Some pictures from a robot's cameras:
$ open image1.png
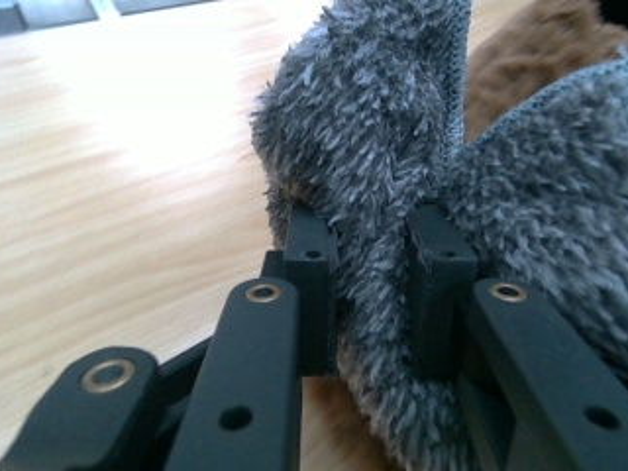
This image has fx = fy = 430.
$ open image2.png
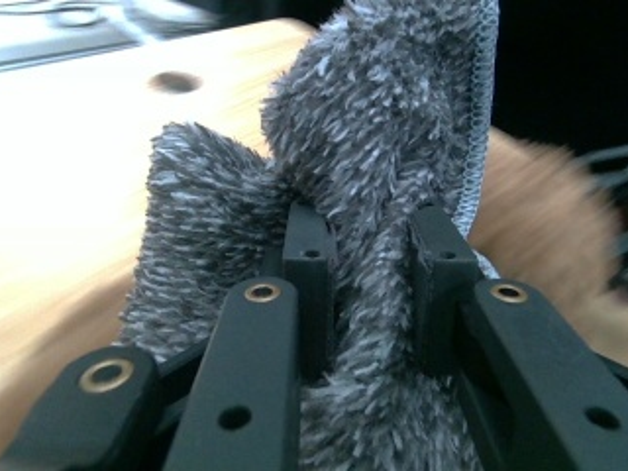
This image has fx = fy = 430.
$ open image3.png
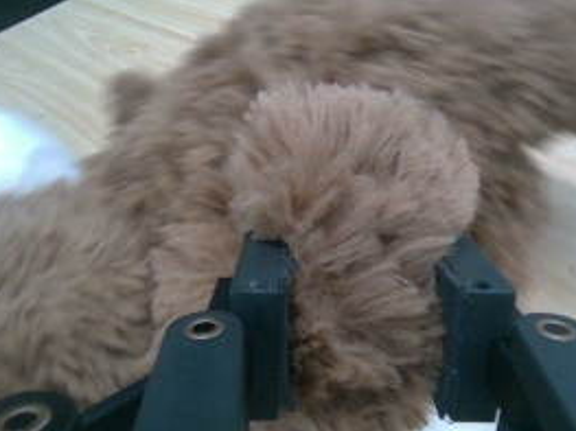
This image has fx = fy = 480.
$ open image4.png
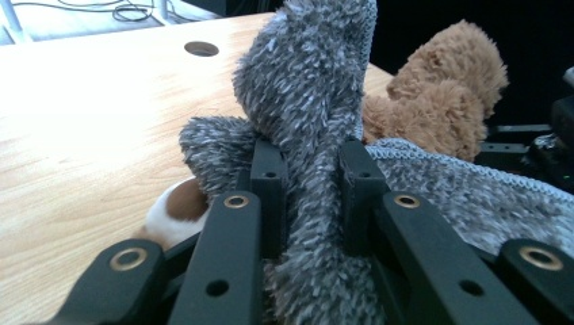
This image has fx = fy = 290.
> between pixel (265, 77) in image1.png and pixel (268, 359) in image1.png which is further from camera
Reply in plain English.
Pixel (265, 77) in image1.png is more distant.
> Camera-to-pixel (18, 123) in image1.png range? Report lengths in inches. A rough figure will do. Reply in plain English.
Somewhere near 12 inches.
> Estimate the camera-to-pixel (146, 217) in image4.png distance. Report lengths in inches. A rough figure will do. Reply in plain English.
Somewhere near 8 inches.
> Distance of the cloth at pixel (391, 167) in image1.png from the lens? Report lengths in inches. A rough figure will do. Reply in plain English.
Roughly 4 inches from the viewpoint.
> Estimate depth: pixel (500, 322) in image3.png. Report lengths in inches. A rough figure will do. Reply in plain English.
Somewhere near 3 inches.
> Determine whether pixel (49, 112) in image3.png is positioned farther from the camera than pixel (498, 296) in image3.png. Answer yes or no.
Yes.
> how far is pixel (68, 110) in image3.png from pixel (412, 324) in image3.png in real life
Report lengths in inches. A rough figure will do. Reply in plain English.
That's roughly 13 inches.
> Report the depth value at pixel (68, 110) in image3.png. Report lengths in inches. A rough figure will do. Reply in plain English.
Maybe 14 inches.
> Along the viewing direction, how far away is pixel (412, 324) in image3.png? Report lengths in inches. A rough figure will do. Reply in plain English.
3 inches, roughly.
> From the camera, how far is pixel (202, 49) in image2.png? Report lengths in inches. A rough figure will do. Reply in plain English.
It's about 20 inches away.
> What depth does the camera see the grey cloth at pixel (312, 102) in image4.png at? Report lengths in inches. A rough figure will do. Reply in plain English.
I'd estimate 4 inches.
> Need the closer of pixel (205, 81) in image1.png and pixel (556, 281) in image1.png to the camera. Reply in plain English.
That's pixel (556, 281) in image1.png.
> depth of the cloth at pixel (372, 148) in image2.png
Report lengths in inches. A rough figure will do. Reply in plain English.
4 inches, roughly.
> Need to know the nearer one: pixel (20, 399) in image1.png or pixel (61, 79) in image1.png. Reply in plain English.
Pixel (20, 399) in image1.png is closer.
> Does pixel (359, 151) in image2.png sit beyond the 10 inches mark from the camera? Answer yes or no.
No.
